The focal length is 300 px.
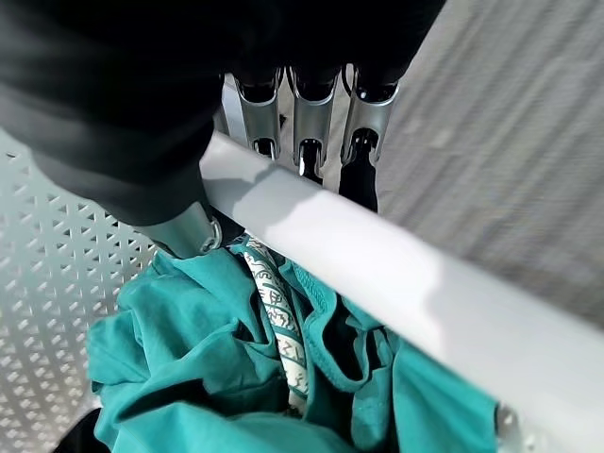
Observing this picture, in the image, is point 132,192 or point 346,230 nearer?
point 132,192

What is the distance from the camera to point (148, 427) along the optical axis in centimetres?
10.2

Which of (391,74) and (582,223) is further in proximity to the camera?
(582,223)

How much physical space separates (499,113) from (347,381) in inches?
33.66

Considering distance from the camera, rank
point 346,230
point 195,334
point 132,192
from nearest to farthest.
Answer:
point 132,192
point 346,230
point 195,334

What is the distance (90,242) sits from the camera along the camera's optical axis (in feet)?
0.778

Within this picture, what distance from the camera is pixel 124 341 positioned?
15.6cm

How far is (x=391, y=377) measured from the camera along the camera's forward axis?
107 mm

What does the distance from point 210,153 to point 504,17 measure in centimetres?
102.3

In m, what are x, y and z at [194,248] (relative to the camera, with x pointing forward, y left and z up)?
(0.089, 0.028, -0.003)

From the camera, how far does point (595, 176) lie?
1.831ft

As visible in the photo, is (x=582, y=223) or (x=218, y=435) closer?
(x=218, y=435)

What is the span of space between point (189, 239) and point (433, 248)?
0.066 m

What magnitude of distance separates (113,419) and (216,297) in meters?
0.059

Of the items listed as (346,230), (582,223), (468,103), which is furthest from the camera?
(468,103)

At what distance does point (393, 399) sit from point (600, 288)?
66.7 cm

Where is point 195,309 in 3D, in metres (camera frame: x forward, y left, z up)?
(0.144, 0.045, -0.033)

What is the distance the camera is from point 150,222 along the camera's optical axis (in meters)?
0.069

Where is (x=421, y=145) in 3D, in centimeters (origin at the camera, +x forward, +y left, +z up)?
(86.2, -38.8, 27.4)

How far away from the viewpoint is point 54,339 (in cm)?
24.9

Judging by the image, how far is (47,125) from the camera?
0.044m

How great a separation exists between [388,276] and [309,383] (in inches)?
2.44

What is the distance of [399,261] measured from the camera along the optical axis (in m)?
0.077
